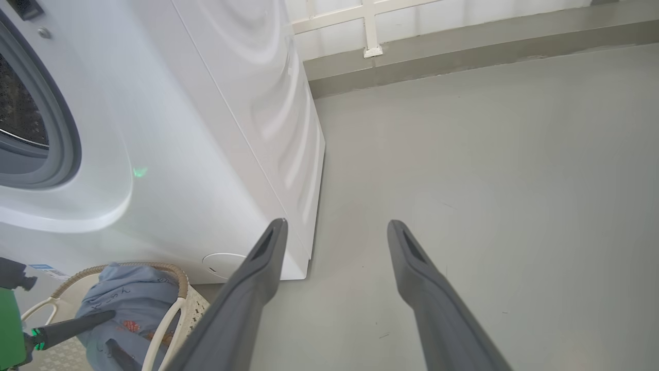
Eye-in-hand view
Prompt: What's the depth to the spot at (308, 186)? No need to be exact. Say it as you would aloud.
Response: fifty centimetres

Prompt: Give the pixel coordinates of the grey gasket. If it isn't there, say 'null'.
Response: (67, 139)

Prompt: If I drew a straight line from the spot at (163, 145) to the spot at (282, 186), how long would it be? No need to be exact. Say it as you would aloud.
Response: sixteen centimetres

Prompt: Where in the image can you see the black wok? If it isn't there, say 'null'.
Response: null

